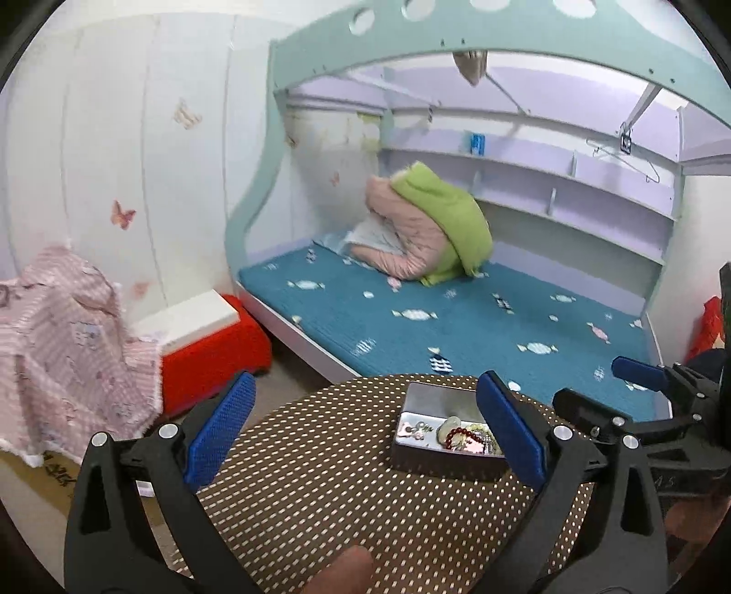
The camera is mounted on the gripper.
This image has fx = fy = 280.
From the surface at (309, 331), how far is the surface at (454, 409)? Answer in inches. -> Roughly 29.3 in
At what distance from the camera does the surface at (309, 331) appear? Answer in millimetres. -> Roughly 1006 mm
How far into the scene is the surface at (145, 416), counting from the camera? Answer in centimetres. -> Roughly 71.4 cm
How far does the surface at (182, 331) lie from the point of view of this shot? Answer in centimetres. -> Roughly 97.3 cm
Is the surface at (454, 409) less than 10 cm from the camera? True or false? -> False
